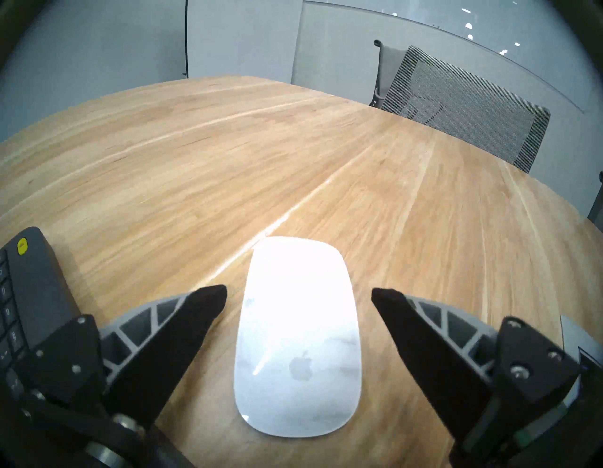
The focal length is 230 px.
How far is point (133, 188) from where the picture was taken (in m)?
0.185

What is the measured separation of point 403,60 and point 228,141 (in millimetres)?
617

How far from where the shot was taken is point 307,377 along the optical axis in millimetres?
94

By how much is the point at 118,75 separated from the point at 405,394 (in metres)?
2.054

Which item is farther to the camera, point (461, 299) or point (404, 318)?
point (461, 299)

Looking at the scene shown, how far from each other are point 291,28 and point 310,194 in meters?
2.518

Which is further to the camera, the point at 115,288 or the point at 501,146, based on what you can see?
the point at 501,146

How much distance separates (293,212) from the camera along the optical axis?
0.640 ft

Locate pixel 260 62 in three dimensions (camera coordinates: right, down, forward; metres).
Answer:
(-0.334, -1.495, 1.903)

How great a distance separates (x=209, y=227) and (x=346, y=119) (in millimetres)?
376

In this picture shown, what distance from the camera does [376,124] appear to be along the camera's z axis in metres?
0.447

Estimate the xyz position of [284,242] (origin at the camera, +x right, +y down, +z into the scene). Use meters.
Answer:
(-0.009, 0.009, 0.156)

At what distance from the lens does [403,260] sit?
0.173 metres

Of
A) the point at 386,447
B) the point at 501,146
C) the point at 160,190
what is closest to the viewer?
the point at 386,447

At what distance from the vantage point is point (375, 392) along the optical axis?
103mm

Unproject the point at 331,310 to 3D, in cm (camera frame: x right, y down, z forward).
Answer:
(1.7, 4.2, 11.7)

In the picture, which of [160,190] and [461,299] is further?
[160,190]

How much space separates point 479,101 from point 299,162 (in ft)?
2.075

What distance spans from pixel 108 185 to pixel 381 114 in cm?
55.6

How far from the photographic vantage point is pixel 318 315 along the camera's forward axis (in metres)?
0.114

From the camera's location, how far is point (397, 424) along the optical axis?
0.301 ft

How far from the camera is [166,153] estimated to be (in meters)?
0.237

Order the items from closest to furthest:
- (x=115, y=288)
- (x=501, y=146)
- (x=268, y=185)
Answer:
(x=115, y=288), (x=268, y=185), (x=501, y=146)
